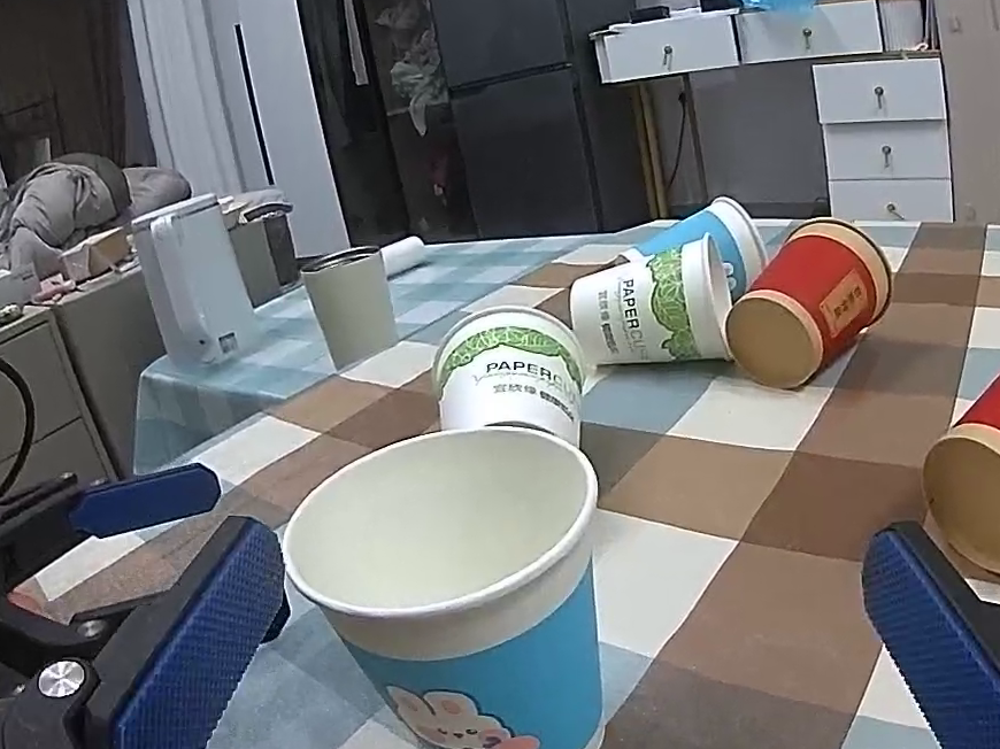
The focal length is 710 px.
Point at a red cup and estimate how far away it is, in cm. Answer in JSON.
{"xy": [824, 288], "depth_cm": 34.2}
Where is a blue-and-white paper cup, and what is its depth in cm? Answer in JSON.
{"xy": [447, 553], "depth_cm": 18.4}
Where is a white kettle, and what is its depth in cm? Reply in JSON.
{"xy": [185, 252], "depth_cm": 82.4}
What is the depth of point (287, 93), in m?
2.833
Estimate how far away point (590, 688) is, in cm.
16.0
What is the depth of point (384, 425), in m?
0.400
